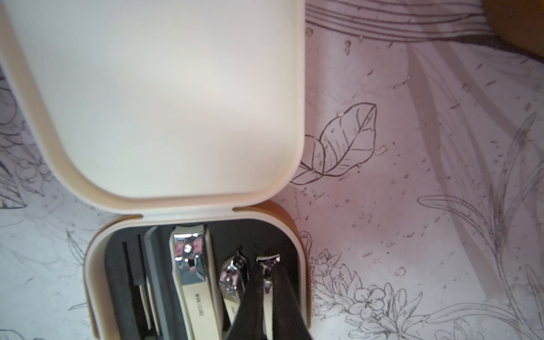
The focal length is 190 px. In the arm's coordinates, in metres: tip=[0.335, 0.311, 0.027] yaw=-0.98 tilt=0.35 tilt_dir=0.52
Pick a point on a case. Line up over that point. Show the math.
Case: at (161, 102)
Spot straight below the gripper: (268, 254)
Error right in the image ≈ -0.042 m
Error up in the image ≈ 0.075 m
Image right, in the arm's axes = (cos(yaw), sin(yaw)) = (cos(-0.98), sin(-0.98)) = (0.557, -0.830)
Image up, in the arm's axes = (-sin(yaw), cos(yaw)) = (0.830, 0.557)
Move = error right * image right + error up * image up = -0.042 * (0.557, -0.830) + 0.075 * (0.830, 0.557) = (0.039, 0.077) m
Target = tip + move = (0.335, 0.311) + (0.039, 0.077) = (0.374, 0.388) m
Distance to move = sqrt(0.039^2 + 0.077^2) = 0.086 m
Lined up before the move (within 0.02 m)? 0.086 >= 0.02, so no
